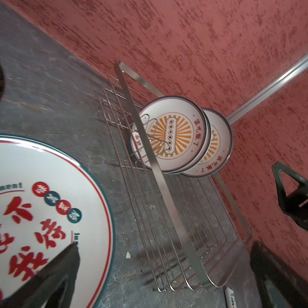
Operator: How far in front of the end effector tip, along its axis, is the red-character plate at (13, 199)?
Robot: ~81mm
Operator: How should I move, left or right, to get my gripper in line with the red-character plate at (13, 199)?
Robot: left
